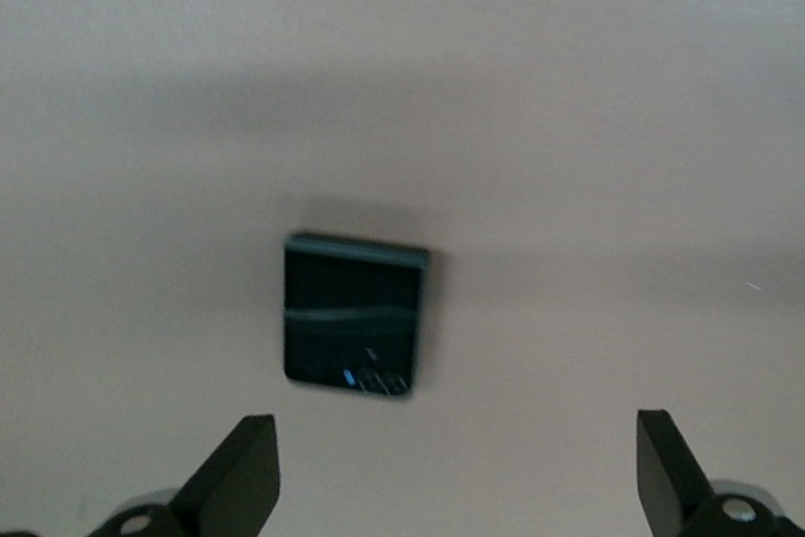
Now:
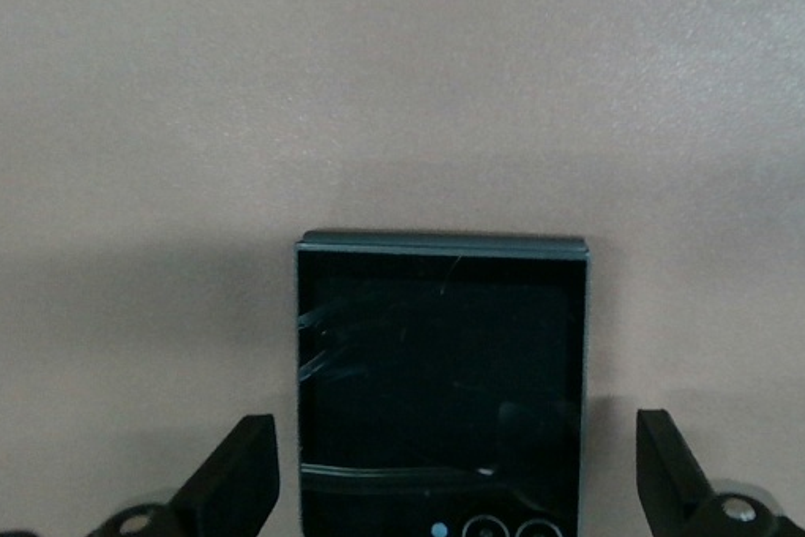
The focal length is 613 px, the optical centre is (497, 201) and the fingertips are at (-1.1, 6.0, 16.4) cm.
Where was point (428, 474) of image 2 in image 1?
[344, 348]
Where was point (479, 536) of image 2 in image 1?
[365, 376]
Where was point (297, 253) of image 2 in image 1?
[287, 251]
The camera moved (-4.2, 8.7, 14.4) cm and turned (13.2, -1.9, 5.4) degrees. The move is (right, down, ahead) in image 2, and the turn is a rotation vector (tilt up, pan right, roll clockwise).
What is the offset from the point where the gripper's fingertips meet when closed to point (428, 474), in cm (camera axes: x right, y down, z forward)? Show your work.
In image 1: (344, 348)
Lens distortion: small
Corrected for the turn = (344, 348) rotated by (-13.2, 1.9, -5.4) degrees = (375, 522)
Shift in x = 375 - 428 = -53 px
Pixels from centre = 375 - 497 = -122 px
Depth = (focal length * move right - pixels from centre * move ahead) / shift = (613 * (-4.2) - (-122) * 14.4) / (-53) = (-2574.6 - (-1756.8)) / (-53) = -817.8 / (-53) = 15.4 cm
Right of the camera = (x - centre x) * depth / focal length = (428 - 497) * 15.4 / 613 = -1.7 cm
Down from the camera = (y - centre y) * depth / focal length = (474 - 201) * 15.4 / 613 = 6.9 cm
Offset = (right, down, depth) - fingertips = (-1.7, 6.9, 15.4) - (-1.1, 6.0, 16.4) = (-0.6, 0.9, -1.0) cm
Between the fingers? yes
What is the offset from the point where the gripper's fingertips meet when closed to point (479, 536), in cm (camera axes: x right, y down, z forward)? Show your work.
In image 1: (365, 376)
Lens distortion: small
Corrected for the turn = (365, 376) rotated by (-13.2, 1.9, -5.4) degrees = (399, 553)
Shift in x = 399 - 479 = -80 px
Pixels from centre = 399 - 497 = -98 px
Depth = (focal length * move right - pixels from centre * move ahead) / shift = (613 * (-4.2) - (-98) * 14.4) / (-80) = (-2574.6 - (-1411.2)) / (-80) = -1163.4 / (-80) = 14.5 cm
Right of the camera = (x - centre x) * depth / focal length = (479 - 497) * 14.5 / 613 = -0.4 cm
Down from the camera = (y - centre y) * depth / focal length = (536 - 201) * 14.5 / 613 = 7.9 cm
Offset = (right, down, depth) - fingertips = (-0.4, 7.9, 14.5) - (-1.1, 6.0, 16.4) = (0.7, 1.9, -1.9) cm
Between the fingers? maybe
